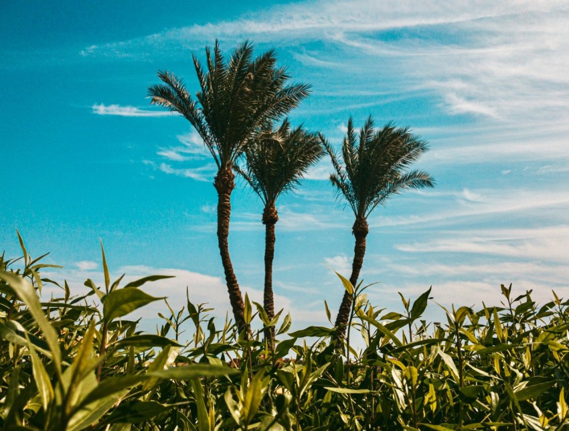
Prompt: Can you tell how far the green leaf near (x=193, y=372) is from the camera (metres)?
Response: 0.967m

